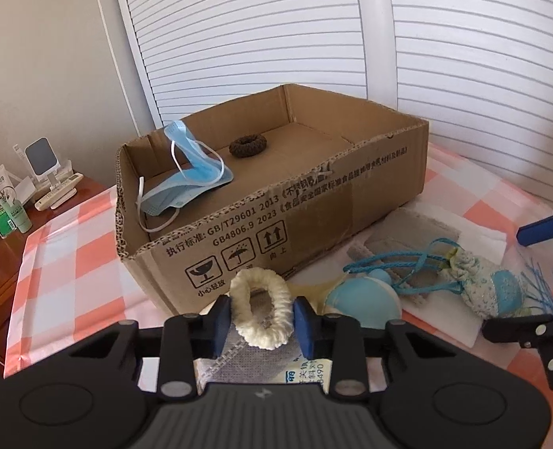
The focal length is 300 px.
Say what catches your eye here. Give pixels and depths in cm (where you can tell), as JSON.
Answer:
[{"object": "brown hair tie", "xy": [247, 146]}, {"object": "cardboard box", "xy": [306, 220], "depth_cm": 19.9}, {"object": "blue face mask", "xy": [187, 177], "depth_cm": 28.5}]

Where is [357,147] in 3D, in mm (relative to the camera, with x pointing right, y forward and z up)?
(55, 190, 52)

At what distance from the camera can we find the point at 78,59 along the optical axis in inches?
25.48

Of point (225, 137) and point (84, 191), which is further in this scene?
point (84, 191)

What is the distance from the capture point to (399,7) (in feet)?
1.017

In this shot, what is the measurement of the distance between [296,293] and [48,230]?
379mm

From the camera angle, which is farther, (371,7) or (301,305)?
(371,7)

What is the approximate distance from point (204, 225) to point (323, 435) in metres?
0.131

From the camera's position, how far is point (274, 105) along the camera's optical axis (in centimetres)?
41.0

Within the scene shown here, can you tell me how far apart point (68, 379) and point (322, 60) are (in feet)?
1.854

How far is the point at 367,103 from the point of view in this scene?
278 millimetres

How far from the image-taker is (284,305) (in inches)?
5.69

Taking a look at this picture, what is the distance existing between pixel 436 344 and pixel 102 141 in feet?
3.352

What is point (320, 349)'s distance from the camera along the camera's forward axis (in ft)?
0.321

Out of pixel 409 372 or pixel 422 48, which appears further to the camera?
pixel 422 48

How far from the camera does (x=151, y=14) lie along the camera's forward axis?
622 millimetres

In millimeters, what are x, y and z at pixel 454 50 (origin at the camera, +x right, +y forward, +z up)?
(253, 304, 245)

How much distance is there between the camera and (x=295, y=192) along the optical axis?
0.596 ft
